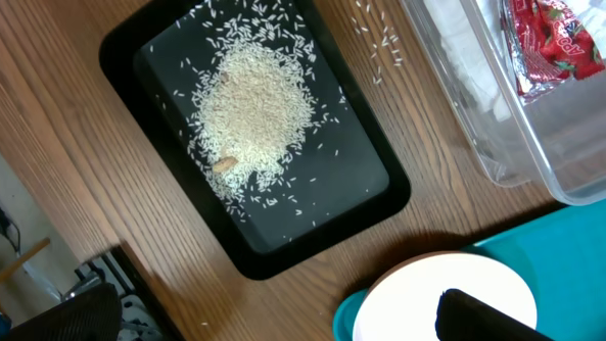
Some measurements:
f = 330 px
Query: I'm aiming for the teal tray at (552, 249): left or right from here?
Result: Pretty sure it's right.
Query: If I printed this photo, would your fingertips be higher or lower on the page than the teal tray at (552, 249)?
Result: In the photo, the fingertips appear lower than the teal tray at (552, 249).
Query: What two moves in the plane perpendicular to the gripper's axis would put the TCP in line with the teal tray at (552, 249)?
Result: You'd move 28.4 centimeters right and 13.9 centimeters down.
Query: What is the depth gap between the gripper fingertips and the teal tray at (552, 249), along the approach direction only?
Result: 20.8 centimeters along the approach axis.
